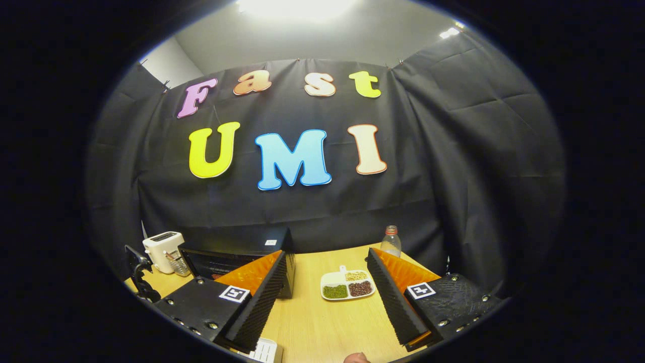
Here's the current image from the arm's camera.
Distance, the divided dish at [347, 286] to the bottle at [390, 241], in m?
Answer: 0.185 meters
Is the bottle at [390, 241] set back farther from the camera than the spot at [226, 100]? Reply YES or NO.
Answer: NO
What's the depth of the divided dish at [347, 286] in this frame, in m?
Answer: 0.363 meters
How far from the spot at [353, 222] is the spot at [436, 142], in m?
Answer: 0.633 meters
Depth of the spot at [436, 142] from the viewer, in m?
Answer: 0.670 meters
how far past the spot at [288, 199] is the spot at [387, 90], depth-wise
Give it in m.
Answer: 0.158 meters
